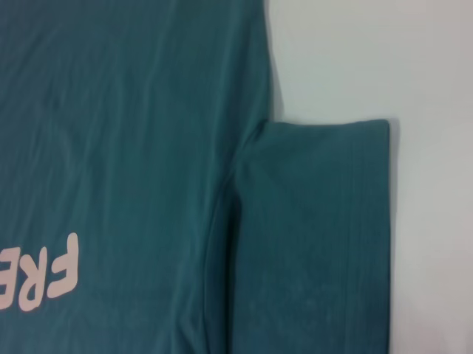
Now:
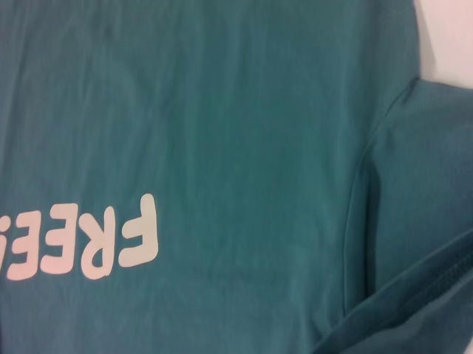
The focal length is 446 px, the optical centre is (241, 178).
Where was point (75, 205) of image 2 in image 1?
[18, 248]
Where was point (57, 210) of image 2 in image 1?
[5, 254]
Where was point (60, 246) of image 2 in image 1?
[5, 285]
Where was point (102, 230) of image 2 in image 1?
[37, 268]
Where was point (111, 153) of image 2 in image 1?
[49, 201]
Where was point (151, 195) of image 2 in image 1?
[75, 234]
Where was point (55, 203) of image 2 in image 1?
[4, 249]
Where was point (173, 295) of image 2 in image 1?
[85, 318]
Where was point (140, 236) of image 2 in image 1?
[65, 270]
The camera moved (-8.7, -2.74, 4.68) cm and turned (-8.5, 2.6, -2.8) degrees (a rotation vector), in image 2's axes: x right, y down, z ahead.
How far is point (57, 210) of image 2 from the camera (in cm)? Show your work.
Same point in image 1: (5, 254)
Lens distortion: small
Without the rotation = (5, 254) rotated by (8.5, -2.6, 2.8) degrees = (-20, 176)
Disparity in x = -20 - 57 = -77 px
Pixels from centre = -20 - 241 = -261 px
Depth = (focal length * move right - pixels from centre * move ahead) / disparity = (446 * (-8.7) - (-261) * 4.68) / (-77) = (-3880.2 - (-1221.48)) / (-77) = -2658.72 / (-77) = 34.5 cm
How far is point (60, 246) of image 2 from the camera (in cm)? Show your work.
Same point in image 1: (5, 285)
Lens distortion: small
Without the rotation = (5, 285) rotated by (8.5, -2.6, 2.8) degrees = (-19, 207)
Disparity in x = -19 - 60 = -79 px
Pixels from centre = -19 - 241 = -260 px
Depth = (focal length * move right - pixels from centre * move ahead) / disparity = (446 * (-8.7) - (-260) * 4.68) / (-79) = (-3880.2 - (-1216.8)) / (-79) = -2663.4 / (-79) = 33.7 cm
